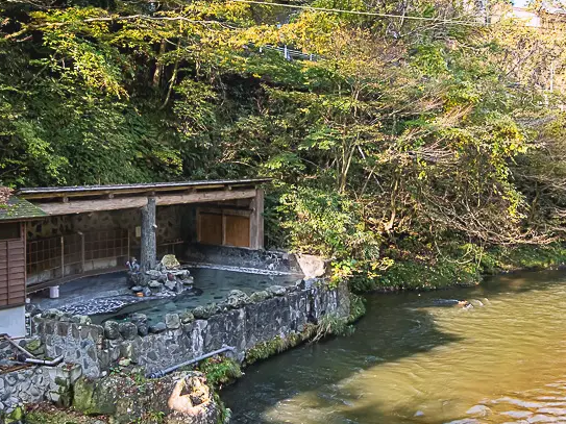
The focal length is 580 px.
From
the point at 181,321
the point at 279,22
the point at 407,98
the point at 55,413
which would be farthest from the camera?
the point at 279,22

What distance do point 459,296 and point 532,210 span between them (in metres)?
6.88

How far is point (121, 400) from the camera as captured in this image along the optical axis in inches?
412

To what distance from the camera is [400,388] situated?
12.7 m

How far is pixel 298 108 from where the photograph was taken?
19914mm

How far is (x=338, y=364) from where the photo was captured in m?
14.1

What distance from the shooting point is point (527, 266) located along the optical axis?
24407 millimetres

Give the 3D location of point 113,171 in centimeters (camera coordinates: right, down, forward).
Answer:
(-523, -128, 1801)

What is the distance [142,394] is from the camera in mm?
10431

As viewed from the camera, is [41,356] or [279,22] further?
[279,22]

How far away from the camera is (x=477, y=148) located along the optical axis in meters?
20.8

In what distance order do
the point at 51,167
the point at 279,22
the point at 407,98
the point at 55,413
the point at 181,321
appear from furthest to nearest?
1. the point at 279,22
2. the point at 407,98
3. the point at 51,167
4. the point at 181,321
5. the point at 55,413

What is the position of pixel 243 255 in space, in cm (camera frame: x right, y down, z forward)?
(-127, 140, 1892)

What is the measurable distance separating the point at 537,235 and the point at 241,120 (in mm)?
13299

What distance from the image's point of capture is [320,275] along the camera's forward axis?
16.8 metres

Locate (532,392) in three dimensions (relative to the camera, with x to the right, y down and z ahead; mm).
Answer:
(5317, 3825, 12260)

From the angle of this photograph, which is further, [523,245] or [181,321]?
[523,245]

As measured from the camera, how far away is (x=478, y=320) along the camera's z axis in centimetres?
1734

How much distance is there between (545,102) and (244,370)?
17728 millimetres

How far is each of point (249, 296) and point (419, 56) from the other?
12.7 m

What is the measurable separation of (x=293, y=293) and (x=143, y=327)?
4.52 meters

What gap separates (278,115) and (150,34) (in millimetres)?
5567
